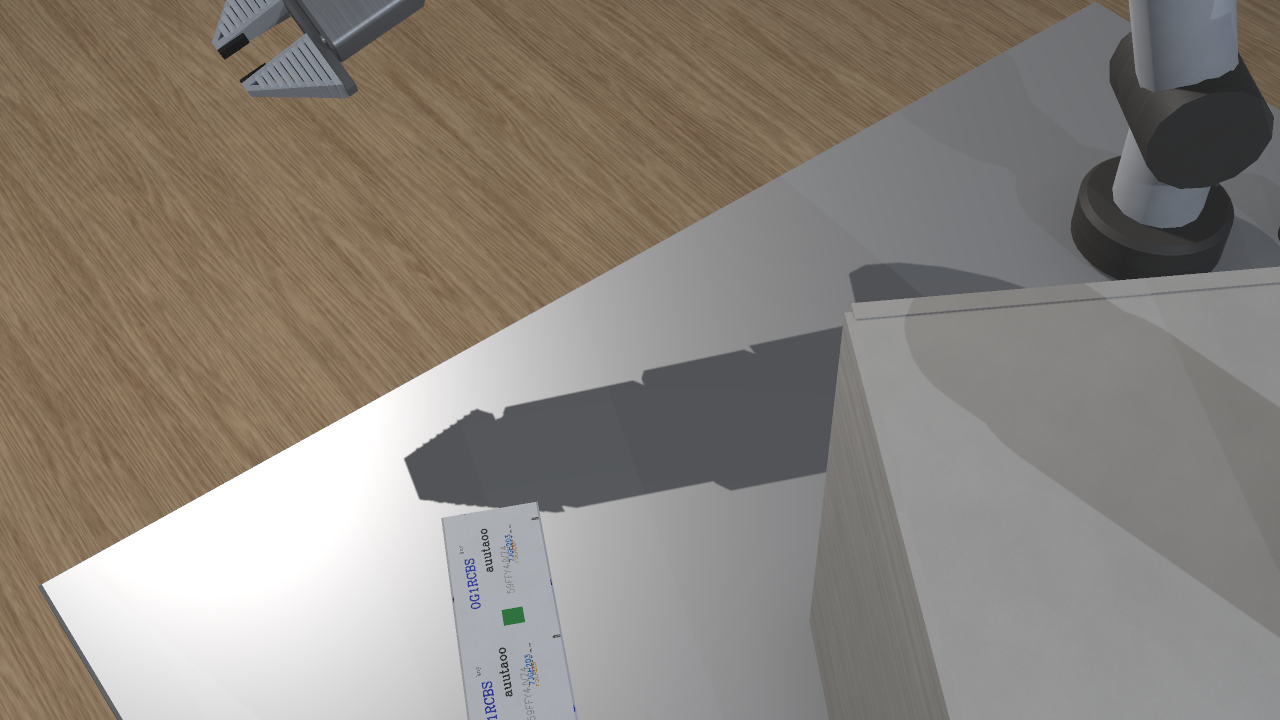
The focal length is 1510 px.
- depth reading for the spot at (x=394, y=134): 214 cm
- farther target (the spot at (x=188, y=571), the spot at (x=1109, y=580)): The spot at (x=188, y=571)
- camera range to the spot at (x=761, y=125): 213 cm
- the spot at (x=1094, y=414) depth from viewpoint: 56 cm
